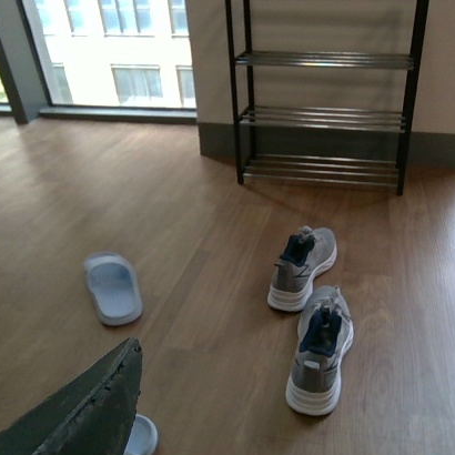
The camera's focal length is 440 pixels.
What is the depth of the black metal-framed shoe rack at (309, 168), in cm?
137.5
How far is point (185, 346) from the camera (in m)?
0.81
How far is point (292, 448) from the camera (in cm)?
64.3
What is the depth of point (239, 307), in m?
0.90
